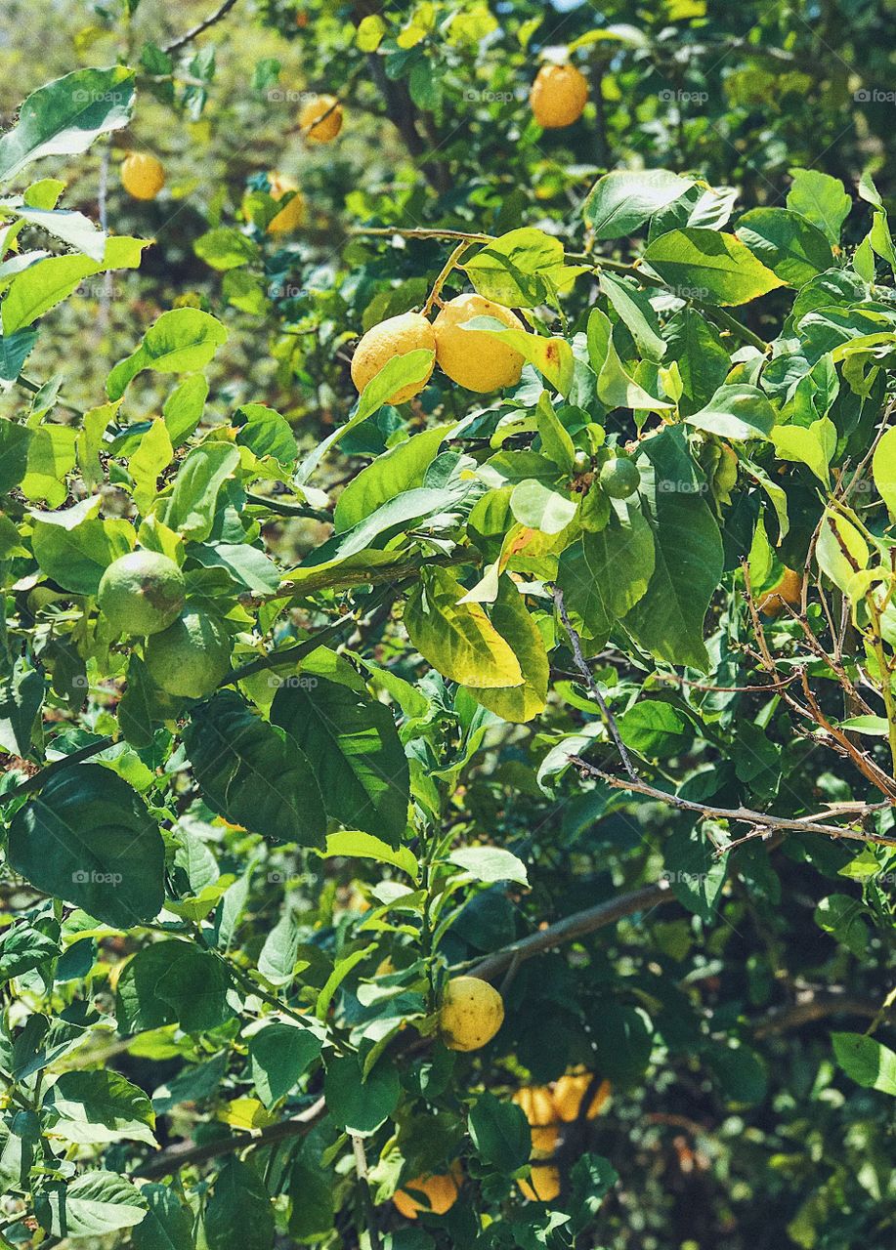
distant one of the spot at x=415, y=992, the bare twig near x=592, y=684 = spot at x=415, y=992
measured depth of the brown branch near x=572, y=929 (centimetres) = 161.6
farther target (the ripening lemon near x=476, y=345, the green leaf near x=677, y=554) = ripening lemon
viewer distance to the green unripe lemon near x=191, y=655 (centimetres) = 103.0
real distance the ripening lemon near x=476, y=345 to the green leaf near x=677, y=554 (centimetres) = 25.5
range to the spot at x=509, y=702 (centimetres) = 113.8
